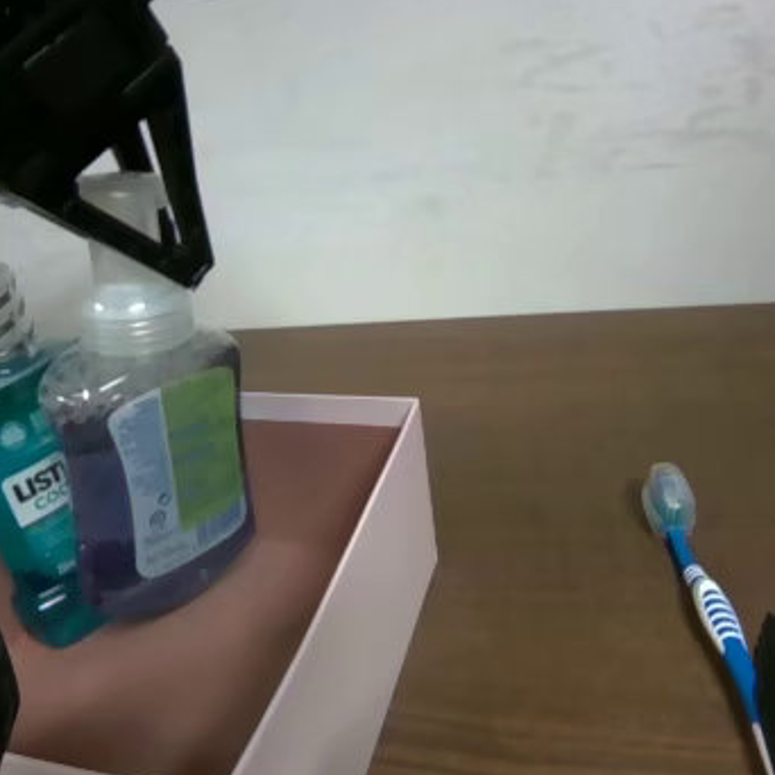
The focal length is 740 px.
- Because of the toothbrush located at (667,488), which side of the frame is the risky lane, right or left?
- Right
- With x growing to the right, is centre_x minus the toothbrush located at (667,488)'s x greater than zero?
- No
